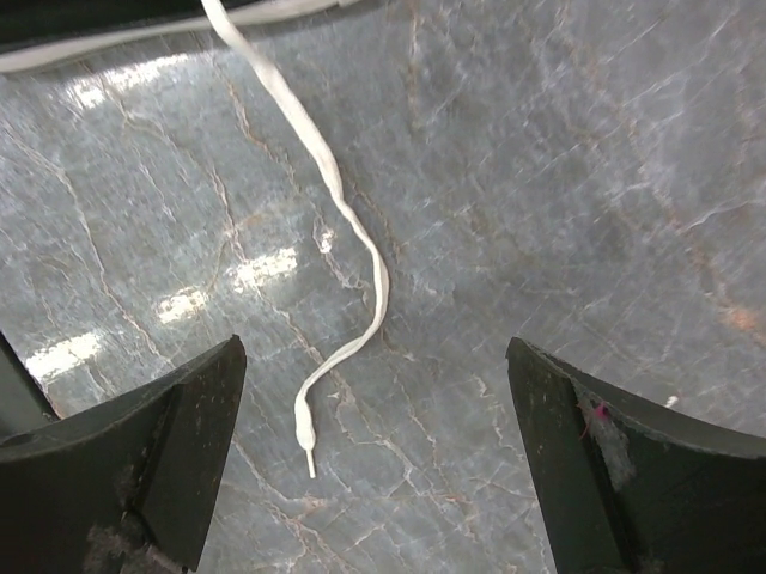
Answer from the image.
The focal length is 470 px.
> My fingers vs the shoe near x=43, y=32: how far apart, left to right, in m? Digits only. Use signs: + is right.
-0.127
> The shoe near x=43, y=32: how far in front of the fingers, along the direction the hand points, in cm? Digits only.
11.0
